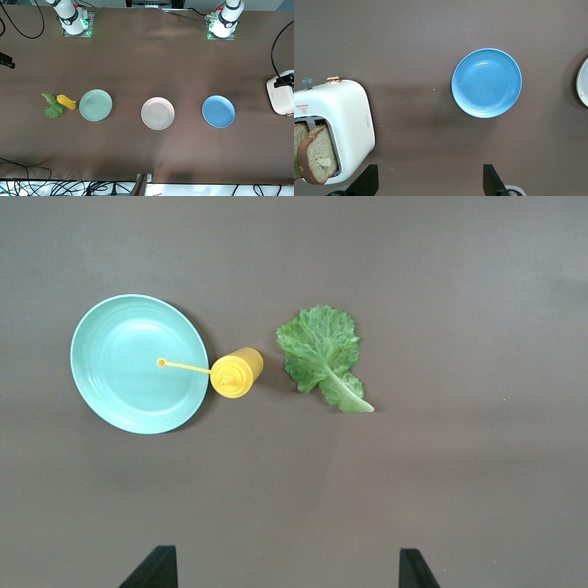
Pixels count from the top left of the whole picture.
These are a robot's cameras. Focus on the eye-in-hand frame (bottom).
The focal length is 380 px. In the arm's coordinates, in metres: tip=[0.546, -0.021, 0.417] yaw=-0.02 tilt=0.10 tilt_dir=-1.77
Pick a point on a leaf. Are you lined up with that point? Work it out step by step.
Leaf: at (323, 357)
Where the gripper would land: (312, 397)
Error right in the image ≈ 0.018 m
Error up in the image ≈ 0.060 m
Image right, in the arm's axes = (cos(yaw), sin(yaw)) = (cos(-0.02), sin(-0.02)) = (1.000, -0.020)
Image up, in the arm's axes = (-sin(yaw), cos(yaw)) = (0.020, 1.000)
Move = error right · image right + error up · image up = 0.018 · (1.000, -0.020) + 0.060 · (0.020, 1.000) = (0.019, 0.060) m
Target = tip + move = (0.546, -0.021) + (0.019, 0.060) = (0.565, 0.039) m
Distance to move = √(0.019² + 0.060²) = 0.063 m
Lined up (within 0.02 m)? 0.063 ≥ 0.02, so no
